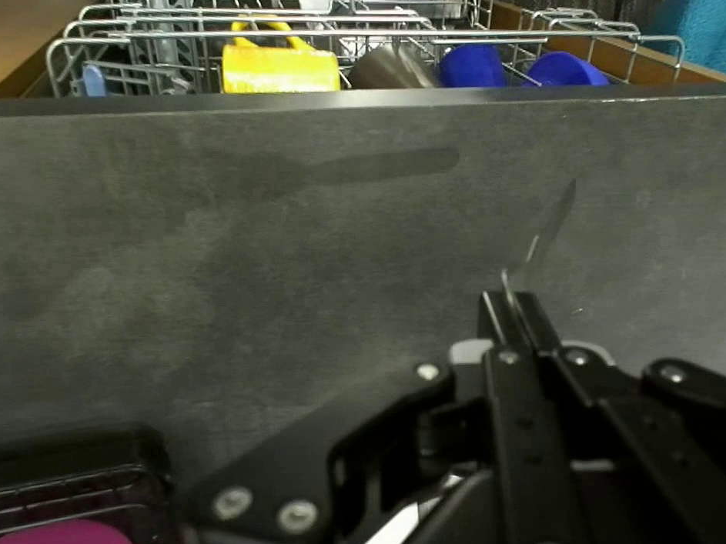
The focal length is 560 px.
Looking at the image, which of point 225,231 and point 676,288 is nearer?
point 225,231

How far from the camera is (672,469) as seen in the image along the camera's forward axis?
0.081 metres

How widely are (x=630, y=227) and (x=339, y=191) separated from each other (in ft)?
0.809

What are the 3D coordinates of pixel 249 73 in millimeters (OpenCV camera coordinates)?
(-94, -166, 482)

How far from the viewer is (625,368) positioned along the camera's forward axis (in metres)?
0.543

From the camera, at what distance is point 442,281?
43.5 cm

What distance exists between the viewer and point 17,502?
38.6 cm

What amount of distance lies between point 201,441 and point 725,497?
44.0cm

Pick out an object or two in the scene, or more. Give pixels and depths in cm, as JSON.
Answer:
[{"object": "fork", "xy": [533, 248], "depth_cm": 43.8}, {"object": "counter", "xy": [286, 248], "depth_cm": 38.8}]

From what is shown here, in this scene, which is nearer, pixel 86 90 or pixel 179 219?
pixel 179 219

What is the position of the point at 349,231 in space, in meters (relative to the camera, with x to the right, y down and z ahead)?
(-0.009, -0.028, 0.393)

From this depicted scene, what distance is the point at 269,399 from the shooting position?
45.6 centimetres

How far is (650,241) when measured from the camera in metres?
0.462

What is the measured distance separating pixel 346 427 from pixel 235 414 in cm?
37.8

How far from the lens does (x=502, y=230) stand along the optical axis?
42.2cm

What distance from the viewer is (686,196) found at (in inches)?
17.53

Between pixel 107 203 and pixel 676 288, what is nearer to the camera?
pixel 107 203

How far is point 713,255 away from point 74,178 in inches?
19.89
